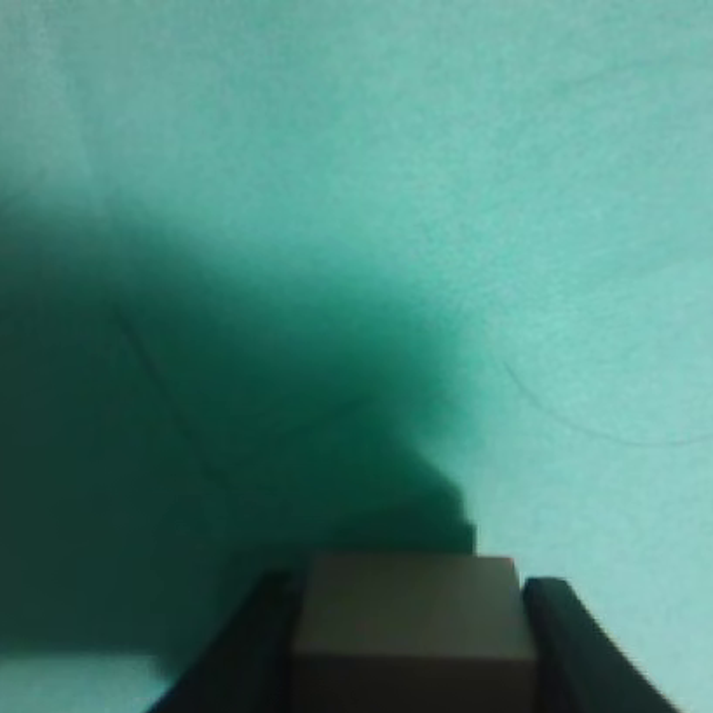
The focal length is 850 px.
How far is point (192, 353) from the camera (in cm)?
12.3
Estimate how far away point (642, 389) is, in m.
0.137
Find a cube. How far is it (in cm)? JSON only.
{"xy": [414, 645], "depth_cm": 10.1}
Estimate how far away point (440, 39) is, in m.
0.122
